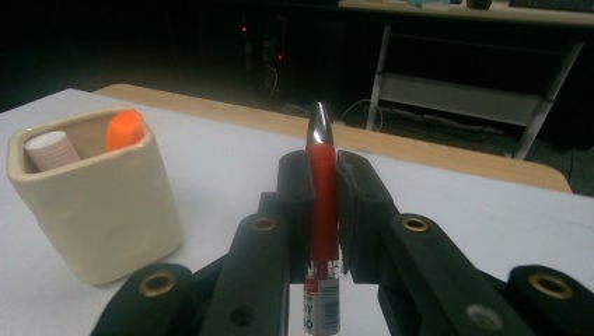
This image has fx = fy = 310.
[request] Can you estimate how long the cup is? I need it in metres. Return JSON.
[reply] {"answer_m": 0.12}
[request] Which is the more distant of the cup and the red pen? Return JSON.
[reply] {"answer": "cup"}
